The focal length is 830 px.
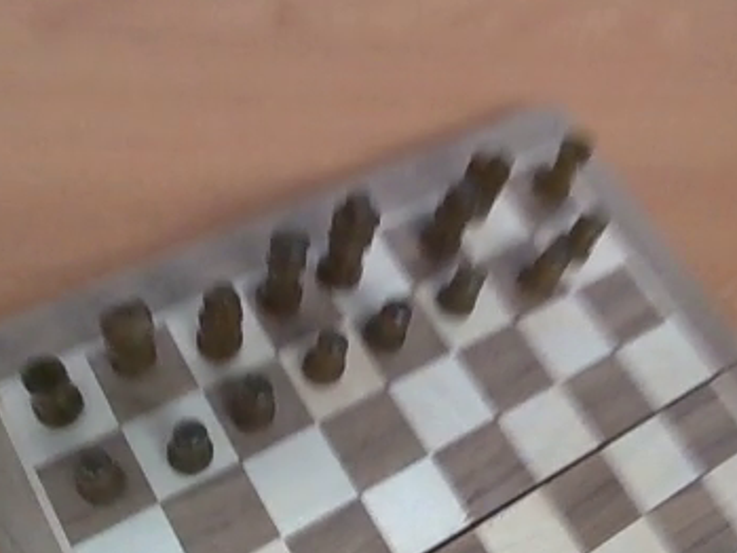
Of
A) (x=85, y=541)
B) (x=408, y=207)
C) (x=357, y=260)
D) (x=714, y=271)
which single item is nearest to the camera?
(x=85, y=541)

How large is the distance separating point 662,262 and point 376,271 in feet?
0.41

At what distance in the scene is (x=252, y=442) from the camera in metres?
0.29

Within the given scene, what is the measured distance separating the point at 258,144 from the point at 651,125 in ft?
0.66

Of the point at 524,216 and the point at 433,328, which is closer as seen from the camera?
the point at 433,328

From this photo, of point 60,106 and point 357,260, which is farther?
point 60,106

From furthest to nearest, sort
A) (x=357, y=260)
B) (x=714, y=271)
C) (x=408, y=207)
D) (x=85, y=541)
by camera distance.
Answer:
(x=714, y=271), (x=408, y=207), (x=357, y=260), (x=85, y=541)

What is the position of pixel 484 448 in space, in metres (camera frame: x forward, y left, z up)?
(0.301, -0.043, -0.063)

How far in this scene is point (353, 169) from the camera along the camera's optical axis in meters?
0.38

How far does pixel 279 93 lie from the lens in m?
0.39

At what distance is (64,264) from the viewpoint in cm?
33.1

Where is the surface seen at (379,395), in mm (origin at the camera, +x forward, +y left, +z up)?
(303, -4, -44)

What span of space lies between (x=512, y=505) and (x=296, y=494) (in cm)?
7.8

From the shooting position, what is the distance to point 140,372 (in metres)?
0.29

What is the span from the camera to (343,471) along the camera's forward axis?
0.942ft

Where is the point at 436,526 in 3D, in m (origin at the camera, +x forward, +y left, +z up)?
(0.284, -0.024, -0.088)

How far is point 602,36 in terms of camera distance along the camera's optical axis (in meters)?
0.45

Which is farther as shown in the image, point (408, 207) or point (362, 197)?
point (408, 207)

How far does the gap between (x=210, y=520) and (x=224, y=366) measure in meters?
0.06

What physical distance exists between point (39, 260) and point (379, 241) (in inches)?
5.37

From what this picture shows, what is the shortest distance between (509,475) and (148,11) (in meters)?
0.27

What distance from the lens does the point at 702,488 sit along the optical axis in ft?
1.02

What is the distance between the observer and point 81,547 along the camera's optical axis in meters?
0.26
